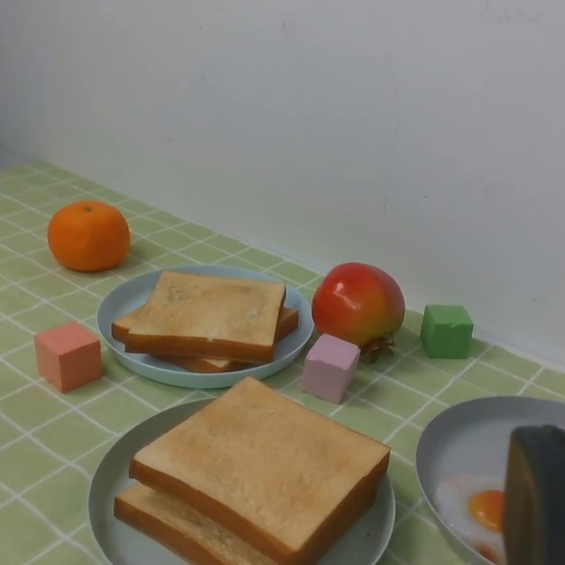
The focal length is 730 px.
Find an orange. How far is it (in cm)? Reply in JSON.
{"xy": [89, 231], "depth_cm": 70.0}
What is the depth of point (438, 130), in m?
0.629
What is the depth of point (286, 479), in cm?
42.9
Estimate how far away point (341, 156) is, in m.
0.700
